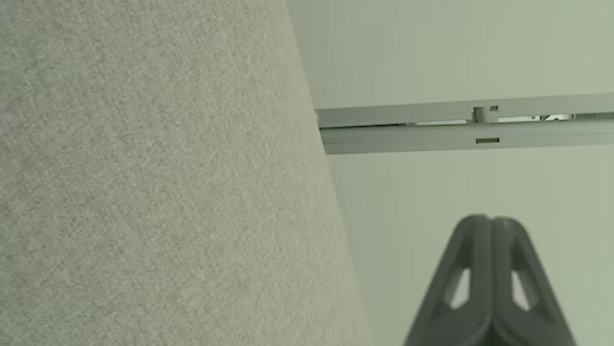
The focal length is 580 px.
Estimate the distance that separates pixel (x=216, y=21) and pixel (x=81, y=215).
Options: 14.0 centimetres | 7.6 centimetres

14.0 centimetres

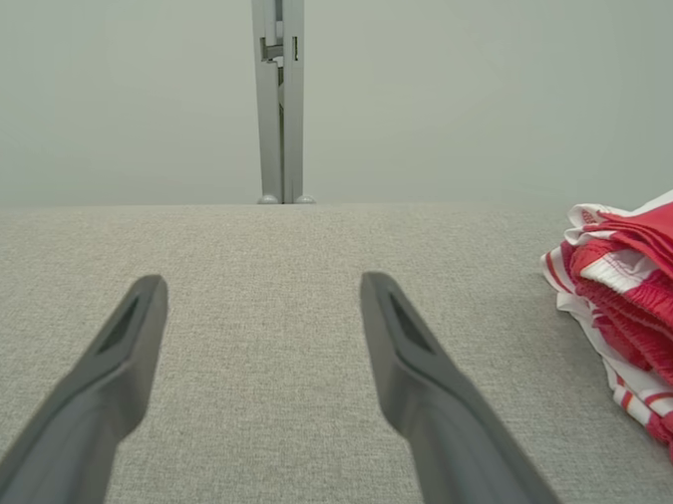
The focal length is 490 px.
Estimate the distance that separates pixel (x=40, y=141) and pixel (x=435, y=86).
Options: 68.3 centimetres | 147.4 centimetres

68.3 centimetres

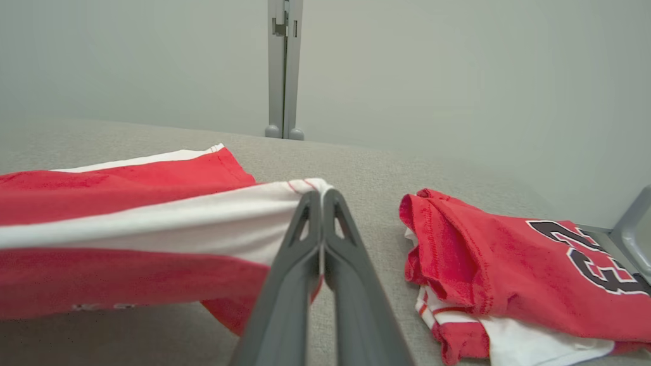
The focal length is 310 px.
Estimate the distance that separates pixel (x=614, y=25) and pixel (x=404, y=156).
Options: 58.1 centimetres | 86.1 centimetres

58.1 centimetres

